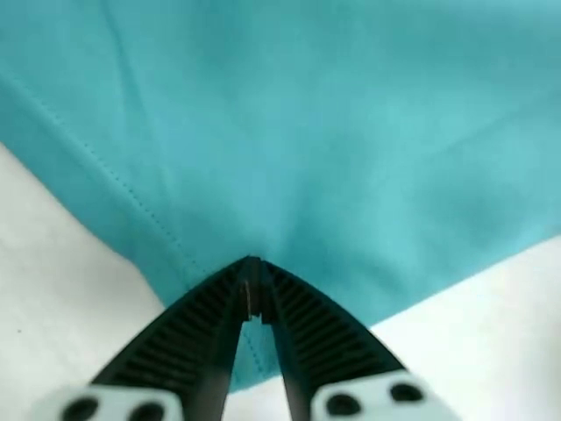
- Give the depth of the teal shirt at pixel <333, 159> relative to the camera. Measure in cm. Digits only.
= 12.1
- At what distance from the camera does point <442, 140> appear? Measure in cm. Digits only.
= 12.0
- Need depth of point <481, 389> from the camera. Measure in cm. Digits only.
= 14.7
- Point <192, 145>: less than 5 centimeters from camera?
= Nope
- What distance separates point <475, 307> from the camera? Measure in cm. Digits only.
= 13.4
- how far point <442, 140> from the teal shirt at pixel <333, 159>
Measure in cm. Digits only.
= 3.3
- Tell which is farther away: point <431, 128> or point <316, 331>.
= point <431, 128>
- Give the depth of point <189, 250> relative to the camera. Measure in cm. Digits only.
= 12.7
